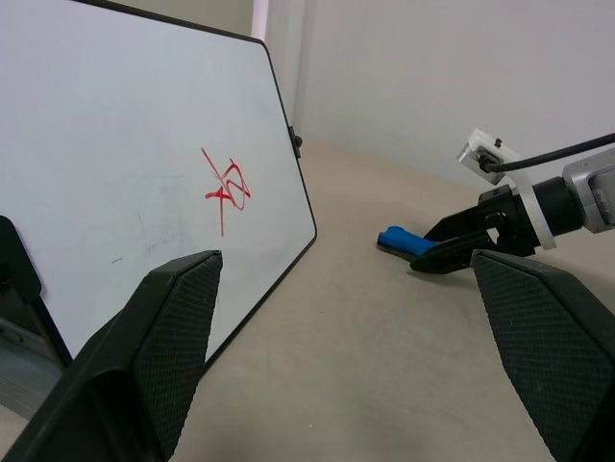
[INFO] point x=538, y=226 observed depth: 28.8 cm
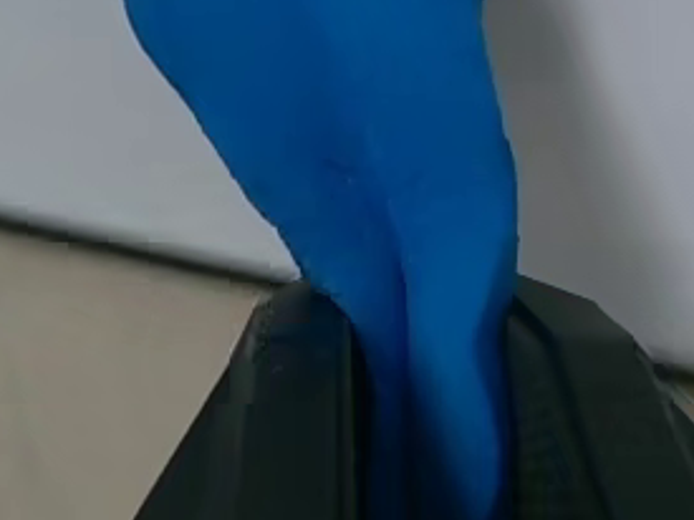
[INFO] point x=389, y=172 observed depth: 9.2 cm
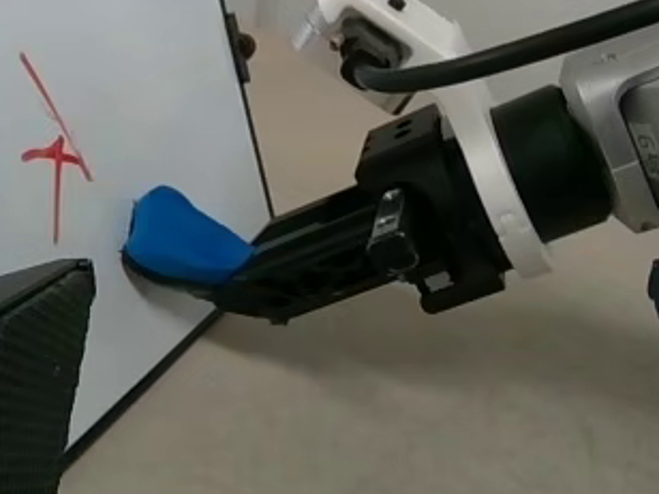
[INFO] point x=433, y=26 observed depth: 24.5 cm
